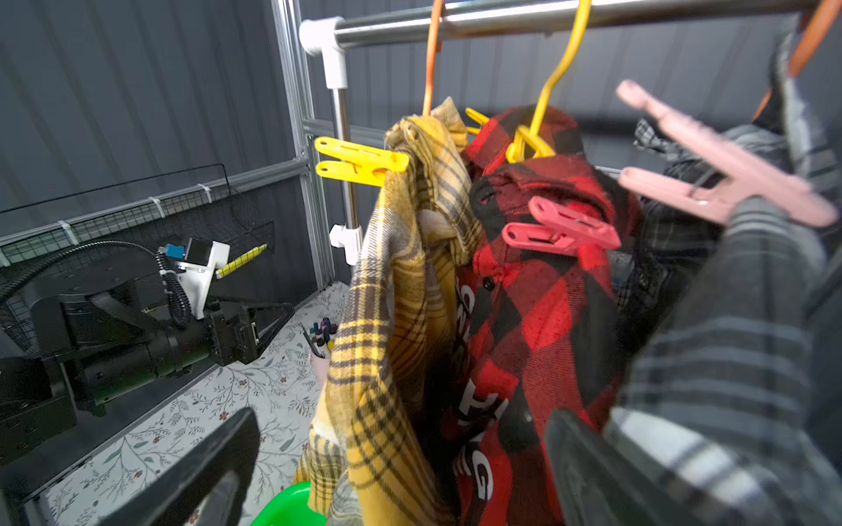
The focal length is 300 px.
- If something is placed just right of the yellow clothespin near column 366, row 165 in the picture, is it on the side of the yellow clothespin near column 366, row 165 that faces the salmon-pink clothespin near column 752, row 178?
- Yes
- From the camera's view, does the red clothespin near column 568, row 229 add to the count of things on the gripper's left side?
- No
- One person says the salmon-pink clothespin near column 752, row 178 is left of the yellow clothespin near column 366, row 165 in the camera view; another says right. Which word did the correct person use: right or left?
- Right
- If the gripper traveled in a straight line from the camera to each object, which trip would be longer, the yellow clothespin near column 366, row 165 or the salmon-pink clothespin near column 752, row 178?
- The yellow clothespin
